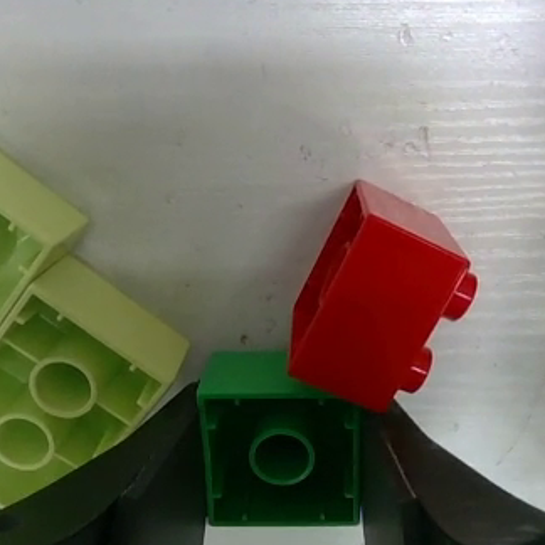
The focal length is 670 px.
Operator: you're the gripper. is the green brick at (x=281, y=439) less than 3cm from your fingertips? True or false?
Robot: True
